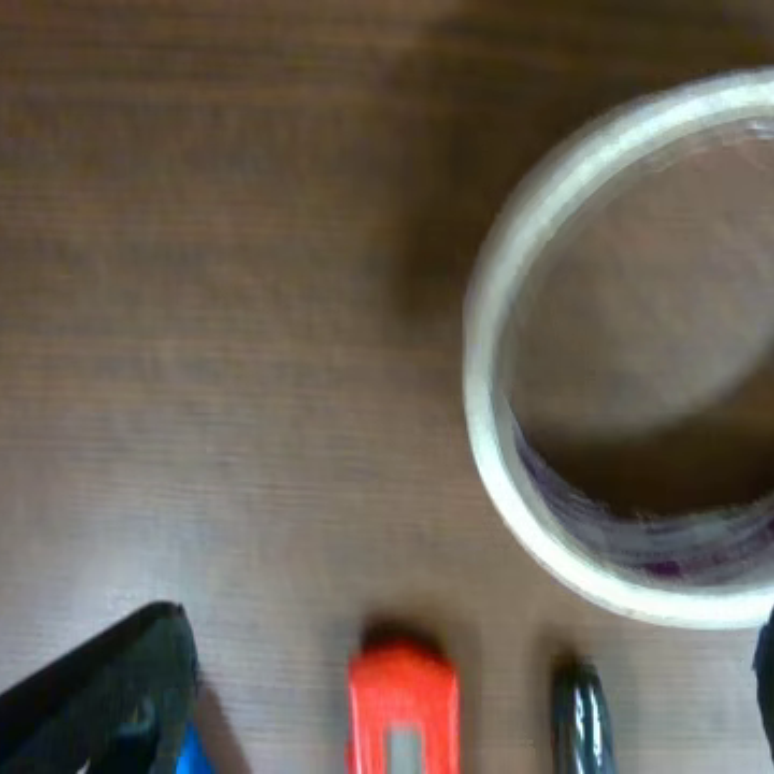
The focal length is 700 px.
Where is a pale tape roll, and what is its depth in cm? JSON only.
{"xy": [693, 570], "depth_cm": 13.1}
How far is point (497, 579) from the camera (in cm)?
15.4
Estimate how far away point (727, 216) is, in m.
0.128
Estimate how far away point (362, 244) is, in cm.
12.9
